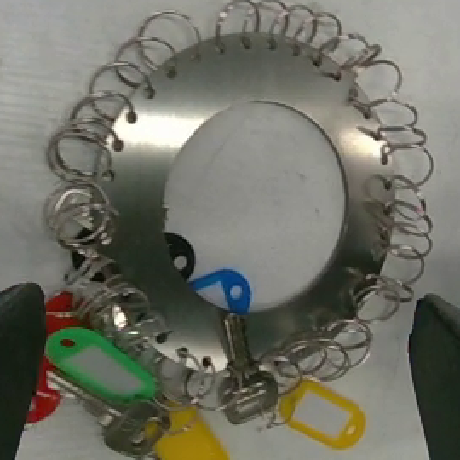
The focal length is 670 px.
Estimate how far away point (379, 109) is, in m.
0.30
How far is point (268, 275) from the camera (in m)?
0.28
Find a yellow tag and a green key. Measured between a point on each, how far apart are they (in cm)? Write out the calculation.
Yellow tag: at (316, 411), depth ≈ 30.0 cm
Green key: at (77, 351), depth ≈ 23.9 cm
Gap in the image plane ≈ 9.9 cm
Depth gap = 30.0 - 23.9 = 6.1 cm
Straight-line distance = √(gap in the image plane² + depth gap²) = √(9.9² + 6.1²) = 11.6 cm
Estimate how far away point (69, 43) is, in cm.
23.7
